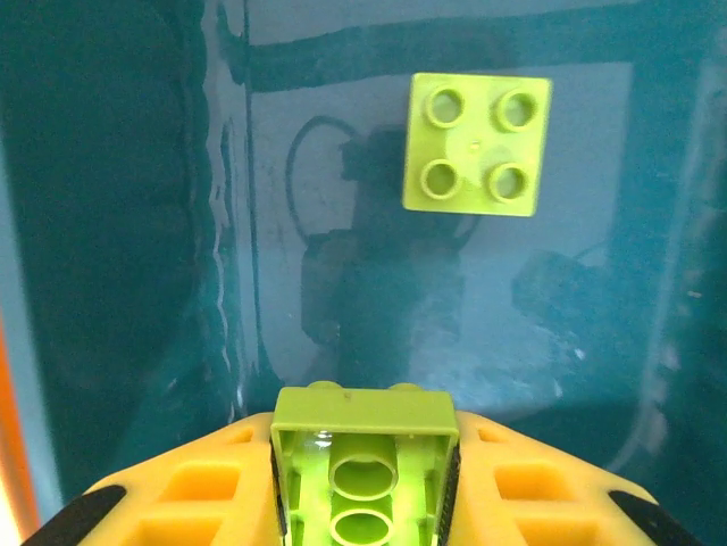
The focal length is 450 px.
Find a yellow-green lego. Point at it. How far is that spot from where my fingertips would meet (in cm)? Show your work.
Where the fingertips would meet: at (363, 439), depth ≈ 9.4 cm
Yellow-green lego: at (475, 135), depth ≈ 10.2 cm
Ahead = object depth − fingertip depth = 10.2 − 9.4 = 0.8 cm
Right of the fingertips ≈ 2.6 cm
Down from the fingertips ≈ -6.6 cm
Distance = √(ahead² + right² + down²) = √(0.8² + 2.6² + (-6.6)²) = 7.1 cm
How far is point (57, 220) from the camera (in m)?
0.08
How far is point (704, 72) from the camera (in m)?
0.11
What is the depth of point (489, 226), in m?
0.13
